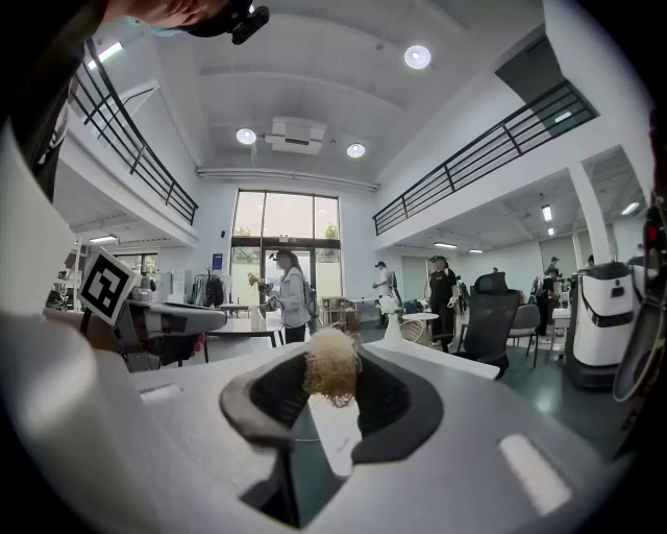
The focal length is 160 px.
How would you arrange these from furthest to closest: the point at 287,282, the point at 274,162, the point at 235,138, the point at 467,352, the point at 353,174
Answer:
1. the point at 353,174
2. the point at 274,162
3. the point at 235,138
4. the point at 287,282
5. the point at 467,352

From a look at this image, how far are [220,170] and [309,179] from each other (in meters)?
2.812

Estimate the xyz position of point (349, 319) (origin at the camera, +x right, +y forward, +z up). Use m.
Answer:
(0.352, 3.849, -1.343)

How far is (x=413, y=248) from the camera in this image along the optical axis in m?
5.791

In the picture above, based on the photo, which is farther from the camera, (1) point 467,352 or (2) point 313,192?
(2) point 313,192

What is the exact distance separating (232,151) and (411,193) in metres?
5.505

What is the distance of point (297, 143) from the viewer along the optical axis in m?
3.226

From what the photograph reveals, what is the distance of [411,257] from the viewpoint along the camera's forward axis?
5743 millimetres

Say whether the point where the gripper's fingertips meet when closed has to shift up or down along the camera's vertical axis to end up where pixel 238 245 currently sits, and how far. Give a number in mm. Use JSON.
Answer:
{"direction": "up", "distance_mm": 676}

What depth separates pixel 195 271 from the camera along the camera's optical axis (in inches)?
136.18

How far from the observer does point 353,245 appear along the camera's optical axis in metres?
5.075

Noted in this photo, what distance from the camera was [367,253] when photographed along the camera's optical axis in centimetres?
515.8

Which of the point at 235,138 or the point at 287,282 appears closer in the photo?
the point at 287,282

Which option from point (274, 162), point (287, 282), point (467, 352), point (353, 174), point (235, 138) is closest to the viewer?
point (467, 352)

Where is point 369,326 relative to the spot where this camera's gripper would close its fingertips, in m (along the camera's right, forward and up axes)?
(0.922, 3.957, -1.588)

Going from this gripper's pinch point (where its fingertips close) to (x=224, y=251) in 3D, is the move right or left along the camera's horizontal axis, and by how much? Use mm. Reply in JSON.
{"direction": "left", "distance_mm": 3100}

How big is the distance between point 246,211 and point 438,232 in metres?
5.815

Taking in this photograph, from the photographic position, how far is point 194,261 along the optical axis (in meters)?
3.494

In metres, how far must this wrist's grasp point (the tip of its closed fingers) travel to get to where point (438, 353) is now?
0.866

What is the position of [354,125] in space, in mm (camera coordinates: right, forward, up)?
(518, 3399, 3823)

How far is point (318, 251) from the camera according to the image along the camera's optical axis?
498.1 centimetres

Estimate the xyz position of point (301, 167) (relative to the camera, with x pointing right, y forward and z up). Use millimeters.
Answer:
(-1104, 4547, 3221)

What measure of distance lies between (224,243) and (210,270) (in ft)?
2.822

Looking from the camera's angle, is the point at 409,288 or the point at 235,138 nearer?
the point at 235,138

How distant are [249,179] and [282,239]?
237.3 centimetres

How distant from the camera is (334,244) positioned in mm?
5117

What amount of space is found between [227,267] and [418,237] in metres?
5.644
